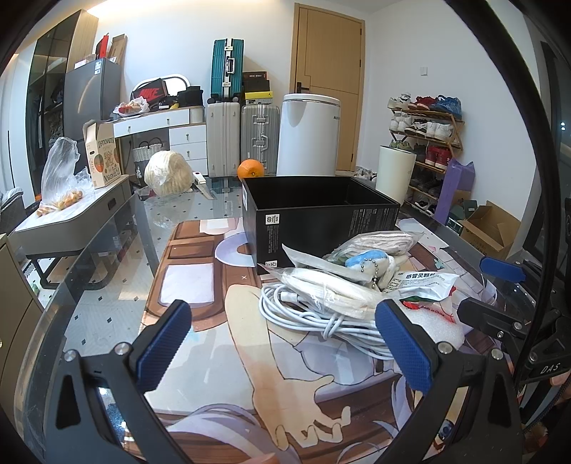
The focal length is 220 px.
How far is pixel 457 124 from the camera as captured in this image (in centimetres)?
106.3

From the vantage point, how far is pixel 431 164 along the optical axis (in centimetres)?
128.9

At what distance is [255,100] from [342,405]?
2101 millimetres

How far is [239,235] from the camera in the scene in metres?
0.30

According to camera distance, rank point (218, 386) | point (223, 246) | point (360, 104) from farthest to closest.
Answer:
point (360, 104), point (223, 246), point (218, 386)

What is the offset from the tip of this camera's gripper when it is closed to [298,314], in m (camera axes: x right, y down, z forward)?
(0.010, 0.023, 0.027)

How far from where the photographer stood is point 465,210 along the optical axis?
105.6 centimetres

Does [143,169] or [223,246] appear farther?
[143,169]

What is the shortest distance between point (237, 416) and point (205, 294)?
0.12m

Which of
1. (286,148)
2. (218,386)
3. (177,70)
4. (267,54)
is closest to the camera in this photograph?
(218,386)

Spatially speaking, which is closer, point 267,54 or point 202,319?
point 202,319

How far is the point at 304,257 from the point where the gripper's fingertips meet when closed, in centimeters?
4.0

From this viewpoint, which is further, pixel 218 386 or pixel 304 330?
pixel 304 330

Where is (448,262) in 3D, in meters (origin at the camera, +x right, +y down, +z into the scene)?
(0.249, 0.038, 0.263)

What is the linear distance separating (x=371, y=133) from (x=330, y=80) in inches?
31.19

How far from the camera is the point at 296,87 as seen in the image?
2013mm

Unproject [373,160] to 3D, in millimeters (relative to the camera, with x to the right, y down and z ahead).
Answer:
(1028, -889, 2272)

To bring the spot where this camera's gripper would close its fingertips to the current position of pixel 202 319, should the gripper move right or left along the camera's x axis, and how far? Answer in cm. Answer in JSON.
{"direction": "left", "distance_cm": 7.1}

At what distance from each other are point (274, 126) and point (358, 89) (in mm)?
1357

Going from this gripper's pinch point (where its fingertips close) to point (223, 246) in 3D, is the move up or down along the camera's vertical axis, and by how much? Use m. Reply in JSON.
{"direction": "up", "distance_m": 0.023}

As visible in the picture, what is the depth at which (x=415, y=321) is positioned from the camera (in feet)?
0.49

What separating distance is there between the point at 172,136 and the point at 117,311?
1.92 metres

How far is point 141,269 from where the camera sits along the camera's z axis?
8.69 inches

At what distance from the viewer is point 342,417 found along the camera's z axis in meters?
0.10

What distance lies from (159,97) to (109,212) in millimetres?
1497

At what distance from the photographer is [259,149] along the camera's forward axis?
72.65 inches

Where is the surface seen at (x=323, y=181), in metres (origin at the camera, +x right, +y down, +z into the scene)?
(0.059, -0.086, 0.324)
